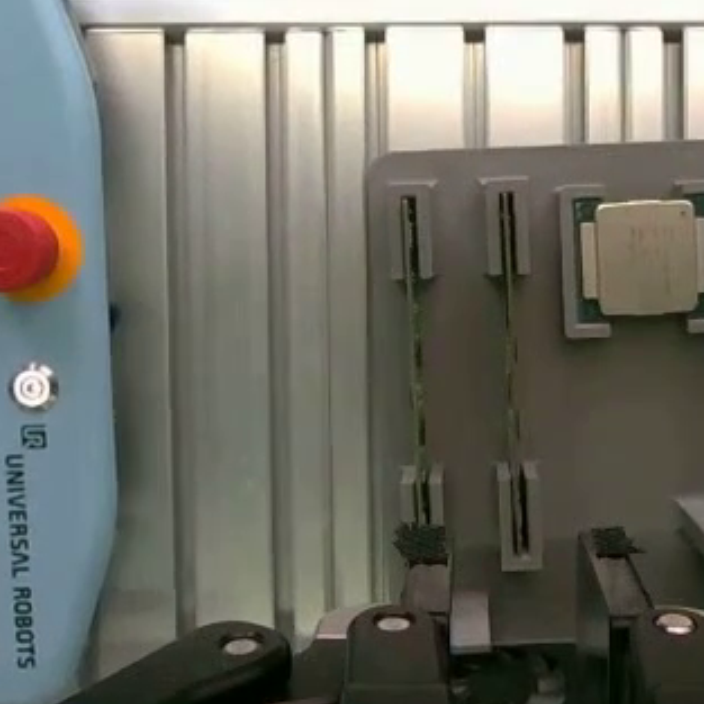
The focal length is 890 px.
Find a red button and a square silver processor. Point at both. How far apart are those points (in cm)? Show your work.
Red button: pixel (10, 244), depth ≈ 29.4 cm
Square silver processor: pixel (648, 271), depth ≈ 33.6 cm
Gap across the image ≈ 22.1 cm
Depth gap = 33.6 − 29.4 = 4.2 cm
Total distance = √(gap across the image² + depth gap²) = √(22.1² + 4.2²) = 22.5 cm
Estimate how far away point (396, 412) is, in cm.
35.1
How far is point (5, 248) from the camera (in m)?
0.294
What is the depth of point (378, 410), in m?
0.354
